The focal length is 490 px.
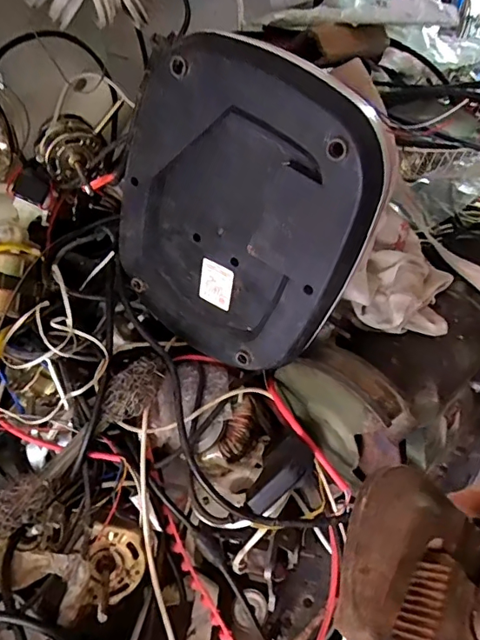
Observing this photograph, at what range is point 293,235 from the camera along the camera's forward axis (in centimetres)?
42.0

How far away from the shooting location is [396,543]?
0.662 feet

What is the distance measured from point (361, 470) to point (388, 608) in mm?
350

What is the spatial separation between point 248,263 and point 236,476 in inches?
9.50

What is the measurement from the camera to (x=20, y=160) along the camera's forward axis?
0.597 m

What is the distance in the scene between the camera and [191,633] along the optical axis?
0.502 metres

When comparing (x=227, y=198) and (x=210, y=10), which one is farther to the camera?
(x=210, y=10)

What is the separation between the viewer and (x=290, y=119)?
0.373m

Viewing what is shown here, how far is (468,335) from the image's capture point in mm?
562

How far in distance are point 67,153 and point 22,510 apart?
42.4 cm

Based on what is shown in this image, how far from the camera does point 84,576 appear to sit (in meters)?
0.433

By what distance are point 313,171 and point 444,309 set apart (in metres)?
0.277

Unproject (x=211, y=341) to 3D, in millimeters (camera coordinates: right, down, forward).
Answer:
(-30, 23, 526)

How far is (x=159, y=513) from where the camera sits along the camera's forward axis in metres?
0.481

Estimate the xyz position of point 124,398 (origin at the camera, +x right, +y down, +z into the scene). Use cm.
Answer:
(-11.4, 7.8, 48.5)

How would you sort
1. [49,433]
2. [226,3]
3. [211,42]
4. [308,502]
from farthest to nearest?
[226,3], [308,502], [49,433], [211,42]

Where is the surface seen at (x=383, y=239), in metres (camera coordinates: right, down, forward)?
(0.180, -0.101, 0.615)

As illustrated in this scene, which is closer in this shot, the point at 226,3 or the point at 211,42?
the point at 211,42

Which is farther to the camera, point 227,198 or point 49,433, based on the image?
point 49,433

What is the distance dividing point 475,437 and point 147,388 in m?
0.470

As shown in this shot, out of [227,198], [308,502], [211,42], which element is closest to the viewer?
[211,42]

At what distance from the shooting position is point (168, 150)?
0.453 metres

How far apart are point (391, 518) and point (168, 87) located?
14.86 inches
